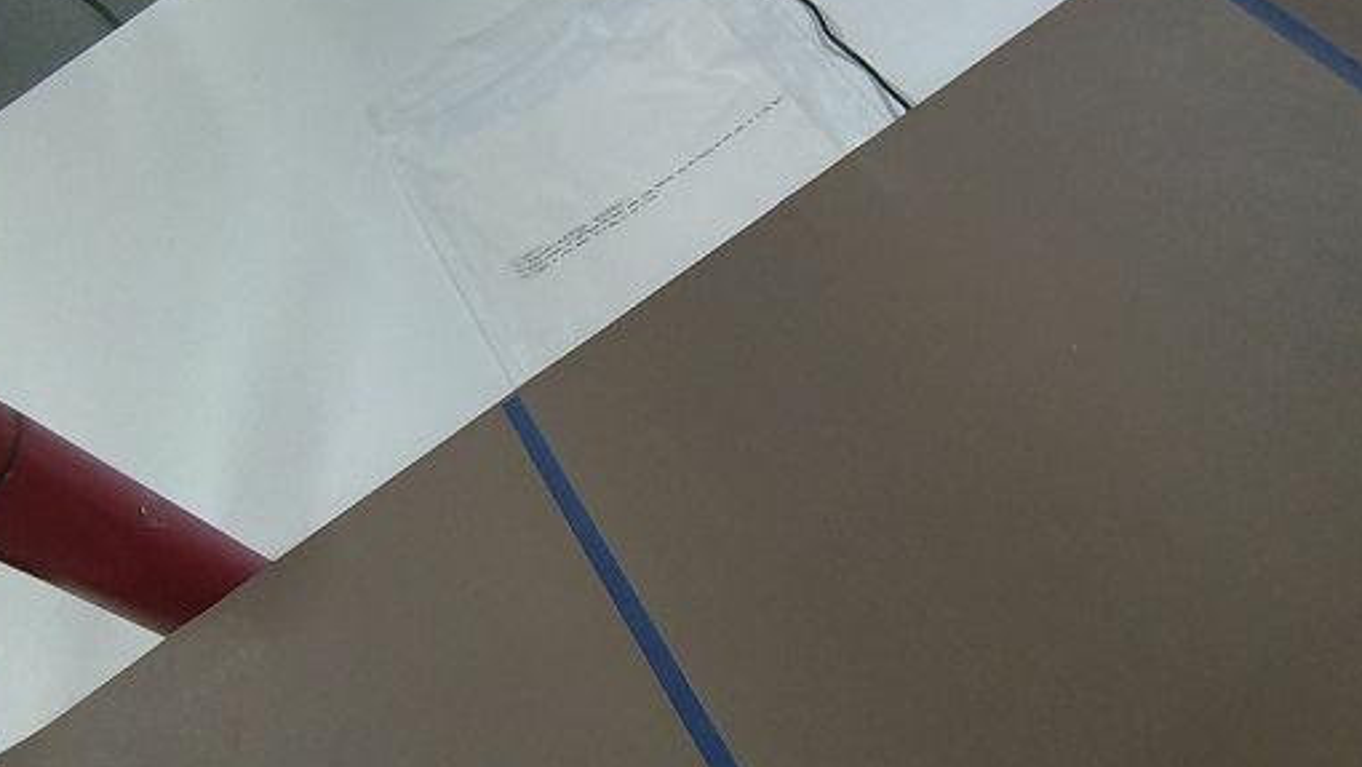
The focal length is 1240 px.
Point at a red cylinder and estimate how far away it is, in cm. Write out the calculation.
Location: (73, 541)
Endpoints: (51, 584), (117, 471)
Apparent size = √((117 − 51)² + (584 − 471)²) = 131 px
Real size ≈ 6.1 cm
Distance = focal length × real size ÷ apparent size = 1240 × 6.1 ÷ 131 = 57.7 cm
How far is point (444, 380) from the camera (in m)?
0.777
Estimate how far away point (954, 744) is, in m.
0.470
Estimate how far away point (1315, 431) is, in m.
0.486
